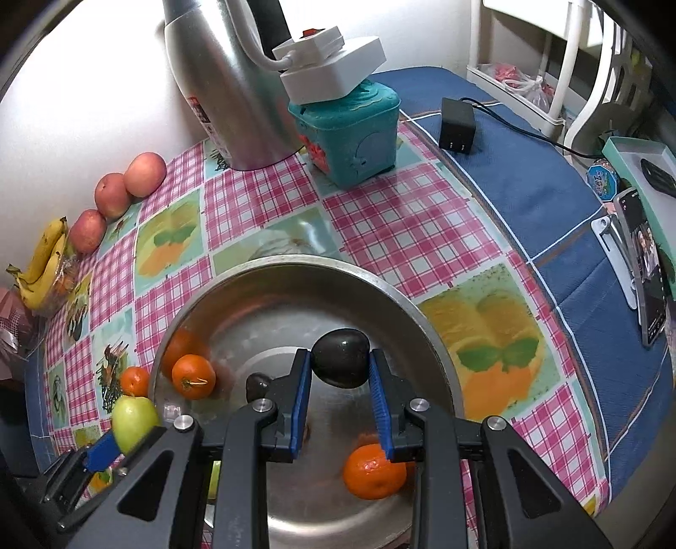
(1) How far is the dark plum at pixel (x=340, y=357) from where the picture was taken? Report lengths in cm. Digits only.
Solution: 11.1
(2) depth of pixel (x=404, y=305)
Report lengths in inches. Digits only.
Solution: 6.1
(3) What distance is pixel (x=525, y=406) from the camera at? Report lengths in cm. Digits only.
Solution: 14.2
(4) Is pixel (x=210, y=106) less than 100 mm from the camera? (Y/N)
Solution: N
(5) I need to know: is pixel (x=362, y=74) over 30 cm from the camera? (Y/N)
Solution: N
